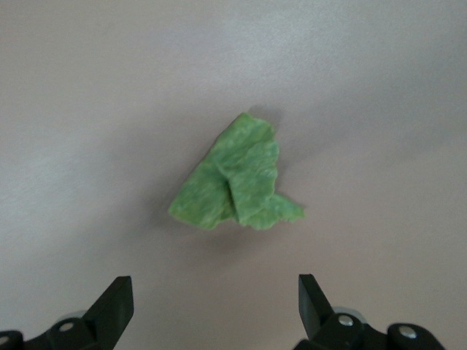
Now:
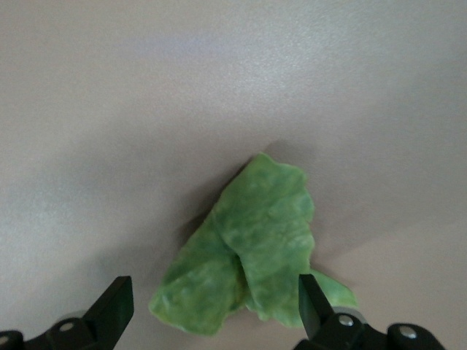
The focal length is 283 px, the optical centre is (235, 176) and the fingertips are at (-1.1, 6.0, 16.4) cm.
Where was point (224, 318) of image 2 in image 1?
[217, 222]
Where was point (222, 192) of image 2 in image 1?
[218, 137]
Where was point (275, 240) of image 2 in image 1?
[251, 171]
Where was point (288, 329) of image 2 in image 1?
[258, 231]
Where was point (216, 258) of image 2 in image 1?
[213, 181]
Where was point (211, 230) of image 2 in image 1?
[210, 161]
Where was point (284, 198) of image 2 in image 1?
[259, 143]
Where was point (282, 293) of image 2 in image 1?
[255, 206]
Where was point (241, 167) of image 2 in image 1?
[231, 122]
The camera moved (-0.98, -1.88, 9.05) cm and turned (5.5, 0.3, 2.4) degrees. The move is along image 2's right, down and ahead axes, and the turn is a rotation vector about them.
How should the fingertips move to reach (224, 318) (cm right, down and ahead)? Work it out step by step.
Same point in image 1: (217, 222)
Lens distortion: small
Corrected for the turn = (217, 222) rotated by (-5.5, -0.3, -2.4) degrees = (218, 251)
Shift in y = 251 - 318 = -67 px
Pixels from centre = 251 - 176 = 75 px
Depth = (focal length × move down - pixels from centre × move ahead) / shift = (283 × (-1.88) - 75 × 9.05) / (-67) = (-532.04 - 678.75) / (-67) = -1210.79 / (-67) = 18.1 cm
Right of the camera = (x - centre x) × depth / focal length = (224 - 235) × 18.1 / 283 = -0.7 cm
Down from the camera = (y - centre y) × depth / focal length = (318 - 176) × 18.1 / 283 = 9.1 cm
Offset = (right, down, depth) - fingertips = (-0.7, 9.1, 18.1) - (-1.1, 6.0, 16.4) = (0.4, 3.1, 1.7) cm
Would closing now pinch that exact spot? no
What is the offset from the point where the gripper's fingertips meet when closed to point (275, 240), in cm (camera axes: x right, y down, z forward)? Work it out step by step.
Same point in image 1: (251, 171)
Lens distortion: small
Corrected for the turn = (251, 171) rotated by (-5.5, -0.3, -2.4) degrees = (250, 198)
Shift in y = 198 - 240 = -42 px
Pixels from centre = 198 - 176 = 22 px
Depth = (focal length × move down - pixels from centre × move ahead) / shift = (283 × (-1.88) - 22 × 9.05) / (-42) = (-532.04 - 199.1) / (-42) = -731.14 / (-42) = 17.4 cm
Right of the camera = (x - centre x) × depth / focal length = (275 - 235) × 17.4 / 283 = 2.5 cm
Down from the camera = (y - centre y) × depth / focal length = (240 - 176) × 17.4 / 283 = 3.9 cm
Offset = (right, down, depth) - fingertips = (2.5, 3.9, 17.4) - (-1.1, 6.0, 16.4) = (3.6, -2.1, 1.0) cm
Would closing now pinch that exact spot? no
